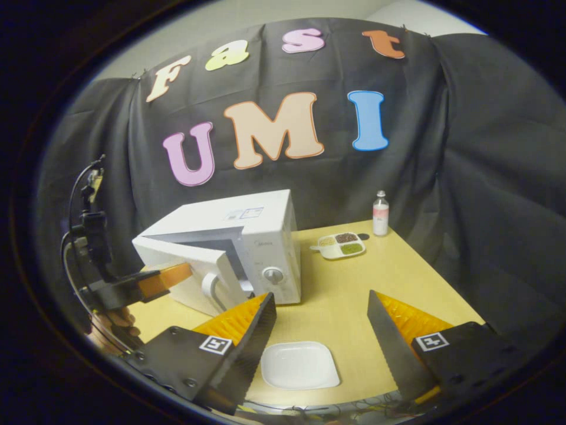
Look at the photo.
Camera-wise, pixel (193, 266) or pixel (458, 174), which is closer?
Answer: Pixel (193, 266)
Taking depth into account, what's the distance between pixel (268, 308) and pixel (346, 154)? (Unit: millimetres)
Answer: 728mm
Please compute the straight-line distance between pixel (378, 195) and pixel (193, 266). (Unit: millimetres)
Answer: 622mm
How far from the camera would you say pixel (280, 123) is? (Unit: millimetres)
Answer: 678mm
Of pixel (346, 154) and pixel (268, 308), which one is farther from the camera?
Answer: Pixel (346, 154)
What's the spatial distance between pixel (310, 270) and pixel (458, 174)? (Unit: millimetres)
Answer: 756mm
Pixel (310, 270) — depth? (Unit: millimetres)
Answer: 565mm
Camera-to-pixel (378, 195) range? (Unit: millimetres)
Answer: 611mm
